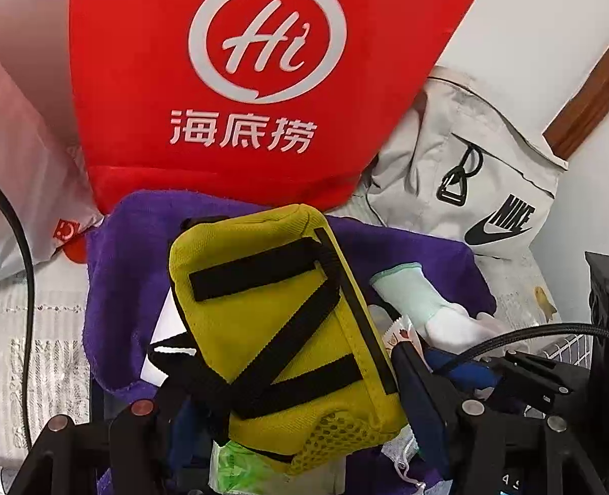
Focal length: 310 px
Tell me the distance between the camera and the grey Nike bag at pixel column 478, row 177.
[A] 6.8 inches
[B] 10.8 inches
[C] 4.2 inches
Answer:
[B] 10.8 inches
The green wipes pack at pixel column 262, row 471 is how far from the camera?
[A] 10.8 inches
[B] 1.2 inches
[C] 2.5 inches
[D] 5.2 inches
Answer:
[D] 5.2 inches
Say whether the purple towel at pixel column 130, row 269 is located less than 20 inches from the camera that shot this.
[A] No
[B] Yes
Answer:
[B] Yes
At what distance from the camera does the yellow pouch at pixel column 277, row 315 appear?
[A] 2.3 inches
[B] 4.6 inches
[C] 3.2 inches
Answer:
[B] 4.6 inches
